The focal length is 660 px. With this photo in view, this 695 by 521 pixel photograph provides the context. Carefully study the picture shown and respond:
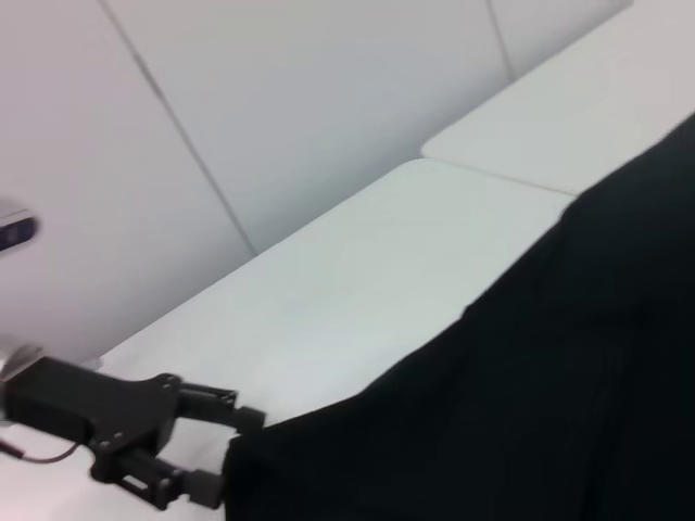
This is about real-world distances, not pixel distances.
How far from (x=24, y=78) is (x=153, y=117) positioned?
11.8 cm

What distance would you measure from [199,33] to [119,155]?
0.480ft

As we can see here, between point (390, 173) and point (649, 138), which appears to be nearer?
point (649, 138)

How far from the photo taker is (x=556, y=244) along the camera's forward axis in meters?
0.492

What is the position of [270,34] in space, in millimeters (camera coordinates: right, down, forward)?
(-86, -237, 689)

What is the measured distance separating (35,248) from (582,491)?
22.23 inches

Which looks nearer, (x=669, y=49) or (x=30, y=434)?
(x=30, y=434)

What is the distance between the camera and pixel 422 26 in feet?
2.483

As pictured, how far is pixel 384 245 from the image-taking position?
1.979ft

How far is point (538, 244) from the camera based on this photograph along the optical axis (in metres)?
0.501

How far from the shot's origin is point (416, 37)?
75.8 centimetres

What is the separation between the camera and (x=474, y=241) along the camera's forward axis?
0.548m

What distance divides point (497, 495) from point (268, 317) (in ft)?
0.963

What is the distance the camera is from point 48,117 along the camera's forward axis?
24.81 inches

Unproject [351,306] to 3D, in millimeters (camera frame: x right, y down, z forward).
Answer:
(-2, 37, 543)

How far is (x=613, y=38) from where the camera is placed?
791 millimetres
